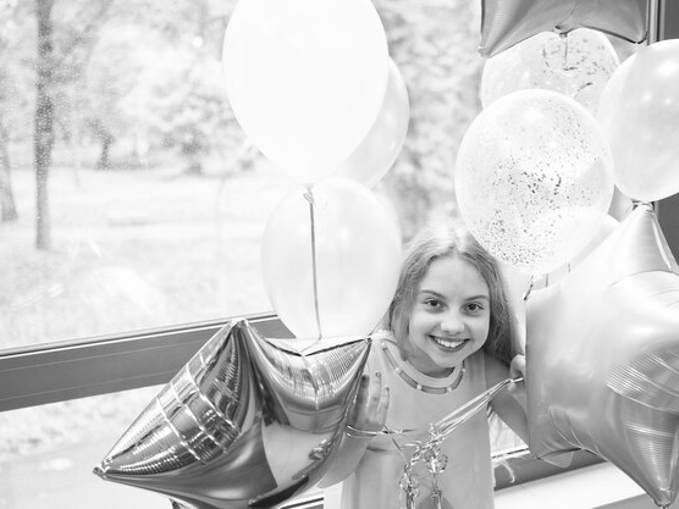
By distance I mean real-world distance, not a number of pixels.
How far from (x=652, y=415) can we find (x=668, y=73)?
49cm

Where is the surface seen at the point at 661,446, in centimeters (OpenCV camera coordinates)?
(37, 22, 89)

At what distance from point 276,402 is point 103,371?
732 millimetres

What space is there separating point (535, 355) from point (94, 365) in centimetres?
81

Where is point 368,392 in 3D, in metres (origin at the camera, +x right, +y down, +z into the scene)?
(0.04, 0.19, 1.05)

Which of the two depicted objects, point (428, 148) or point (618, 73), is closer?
point (618, 73)

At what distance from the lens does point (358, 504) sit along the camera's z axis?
122 centimetres

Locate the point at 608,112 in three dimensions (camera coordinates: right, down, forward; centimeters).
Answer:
(39, -20, 112)

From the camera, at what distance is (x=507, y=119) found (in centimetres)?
99

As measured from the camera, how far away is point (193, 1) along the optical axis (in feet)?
4.81

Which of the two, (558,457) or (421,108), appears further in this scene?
(421,108)

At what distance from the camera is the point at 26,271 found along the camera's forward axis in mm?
1408

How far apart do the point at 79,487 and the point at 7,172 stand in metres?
0.63

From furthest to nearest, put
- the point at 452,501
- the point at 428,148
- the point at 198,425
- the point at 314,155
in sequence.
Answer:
the point at 428,148
the point at 452,501
the point at 314,155
the point at 198,425

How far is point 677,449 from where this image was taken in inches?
35.5

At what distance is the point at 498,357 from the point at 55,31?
3.13 feet

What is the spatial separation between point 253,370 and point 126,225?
2.61ft

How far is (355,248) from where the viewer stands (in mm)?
1029

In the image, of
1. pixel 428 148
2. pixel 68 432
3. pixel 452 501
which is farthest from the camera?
pixel 428 148

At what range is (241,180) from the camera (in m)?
1.58

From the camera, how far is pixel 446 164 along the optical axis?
181 centimetres

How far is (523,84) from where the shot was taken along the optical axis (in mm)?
1218

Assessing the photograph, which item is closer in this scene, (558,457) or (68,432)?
(558,457)
